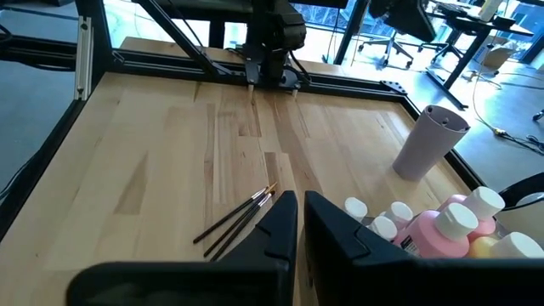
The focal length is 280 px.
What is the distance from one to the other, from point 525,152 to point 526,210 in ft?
9.395

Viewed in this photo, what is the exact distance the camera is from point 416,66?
3468 millimetres

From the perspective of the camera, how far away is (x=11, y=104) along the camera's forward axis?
1539 mm

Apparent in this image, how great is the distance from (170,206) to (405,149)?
41.4cm

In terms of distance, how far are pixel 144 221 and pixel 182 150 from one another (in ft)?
0.458

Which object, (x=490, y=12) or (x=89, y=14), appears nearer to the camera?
(x=89, y=14)

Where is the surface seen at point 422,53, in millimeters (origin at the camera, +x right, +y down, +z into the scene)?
(2042, -1405, 3853)

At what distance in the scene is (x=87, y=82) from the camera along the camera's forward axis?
0.501 metres

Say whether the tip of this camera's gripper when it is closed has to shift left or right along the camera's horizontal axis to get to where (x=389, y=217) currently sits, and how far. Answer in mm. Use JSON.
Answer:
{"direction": "right", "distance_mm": 119}

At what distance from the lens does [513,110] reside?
10.012 feet

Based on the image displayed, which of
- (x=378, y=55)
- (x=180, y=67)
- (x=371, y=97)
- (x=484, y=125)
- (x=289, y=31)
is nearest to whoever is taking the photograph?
(x=289, y=31)

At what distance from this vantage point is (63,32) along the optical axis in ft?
7.498

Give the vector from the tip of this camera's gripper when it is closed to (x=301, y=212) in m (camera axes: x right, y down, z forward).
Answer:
(0.023, 0.068, 0.288)

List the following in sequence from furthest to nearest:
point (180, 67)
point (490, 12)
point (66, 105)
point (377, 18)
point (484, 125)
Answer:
point (484, 125) > point (490, 12) > point (180, 67) > point (66, 105) > point (377, 18)

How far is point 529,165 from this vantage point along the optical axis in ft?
7.506

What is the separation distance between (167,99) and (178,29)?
5.49 inches

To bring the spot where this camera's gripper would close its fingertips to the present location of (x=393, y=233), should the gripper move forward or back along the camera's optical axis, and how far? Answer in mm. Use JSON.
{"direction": "forward", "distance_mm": 181}

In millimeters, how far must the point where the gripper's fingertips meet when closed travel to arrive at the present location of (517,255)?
233

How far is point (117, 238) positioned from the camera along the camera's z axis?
0.328 metres

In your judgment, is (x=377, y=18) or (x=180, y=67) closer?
(x=377, y=18)

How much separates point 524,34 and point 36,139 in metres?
3.549

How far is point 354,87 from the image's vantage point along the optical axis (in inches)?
28.64

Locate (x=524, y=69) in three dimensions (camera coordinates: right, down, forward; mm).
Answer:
(3908, -1323, 4321)

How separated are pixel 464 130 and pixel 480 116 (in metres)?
2.923

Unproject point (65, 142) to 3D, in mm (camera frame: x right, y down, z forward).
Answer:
(-325, -16, 416)

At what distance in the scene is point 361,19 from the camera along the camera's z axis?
243.6 cm

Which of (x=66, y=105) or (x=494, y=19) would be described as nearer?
(x=66, y=105)
